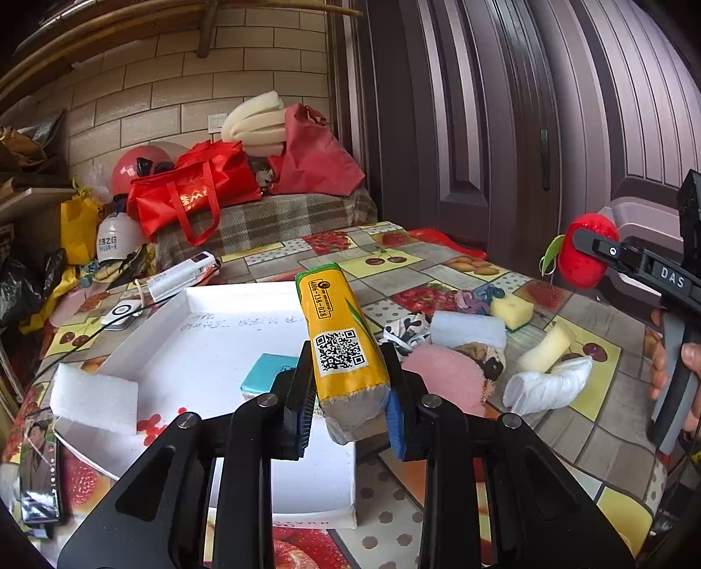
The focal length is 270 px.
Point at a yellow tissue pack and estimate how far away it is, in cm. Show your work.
Location: (340, 333)
Edges: (312, 361), (375, 341)
Apparent size = sqrt((375 - 312)**2 + (361 - 341)**2) = 66 px
Physical size ~ 2.4 cm
Depth = focal length * physical size / apparent size = 270 * 2.4 / 66 = 9.8 cm
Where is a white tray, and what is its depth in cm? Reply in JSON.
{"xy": [210, 333], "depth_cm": 31.4}
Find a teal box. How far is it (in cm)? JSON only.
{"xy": [267, 370], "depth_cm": 21.0}
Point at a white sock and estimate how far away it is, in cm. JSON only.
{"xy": [548, 385], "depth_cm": 15.6}
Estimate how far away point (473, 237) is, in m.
0.83
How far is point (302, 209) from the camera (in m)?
0.80
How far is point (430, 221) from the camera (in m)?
0.98
